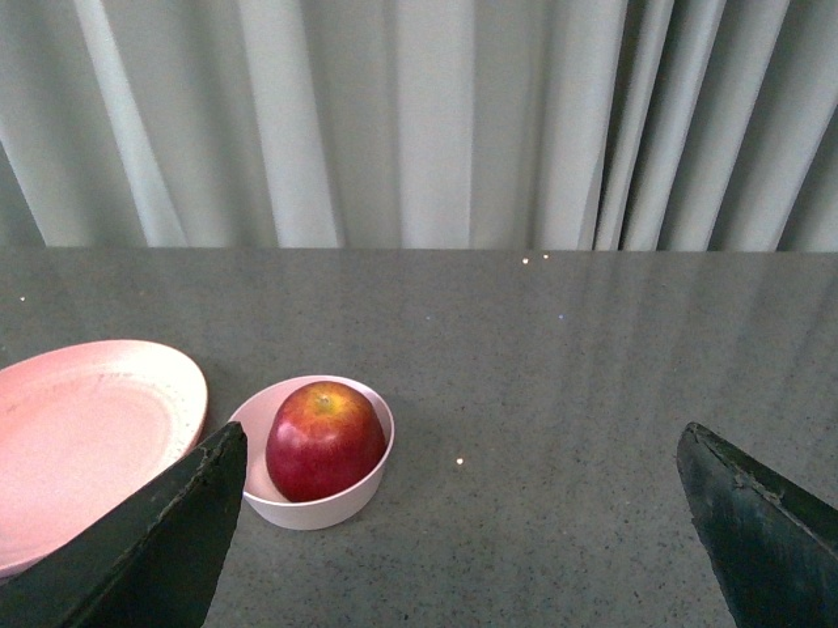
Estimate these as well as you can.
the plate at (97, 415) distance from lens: 44.7 centimetres
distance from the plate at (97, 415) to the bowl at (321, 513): 24.5 centimetres
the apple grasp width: 8.1 centimetres
